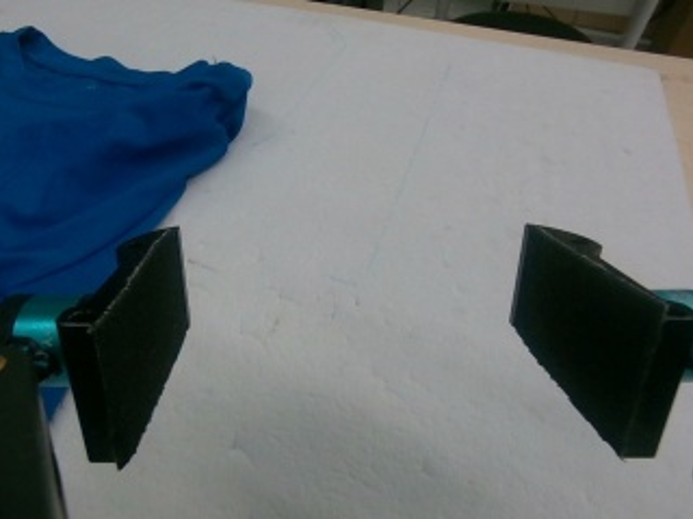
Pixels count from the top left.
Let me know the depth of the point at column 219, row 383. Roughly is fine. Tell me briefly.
Somewhere near 14 cm.
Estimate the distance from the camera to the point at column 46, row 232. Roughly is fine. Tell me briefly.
About 17 cm.
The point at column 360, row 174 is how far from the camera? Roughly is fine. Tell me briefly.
About 22 cm.
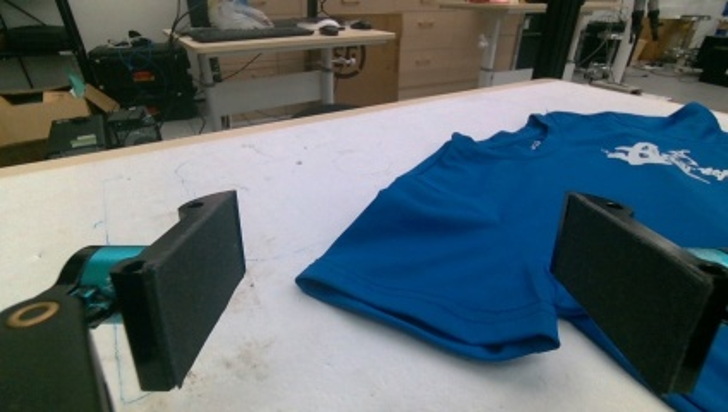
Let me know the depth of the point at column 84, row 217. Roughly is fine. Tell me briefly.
Somewhere near 24 cm.
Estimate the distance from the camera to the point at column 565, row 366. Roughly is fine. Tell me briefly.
About 15 cm.
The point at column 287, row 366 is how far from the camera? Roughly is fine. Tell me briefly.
About 15 cm.
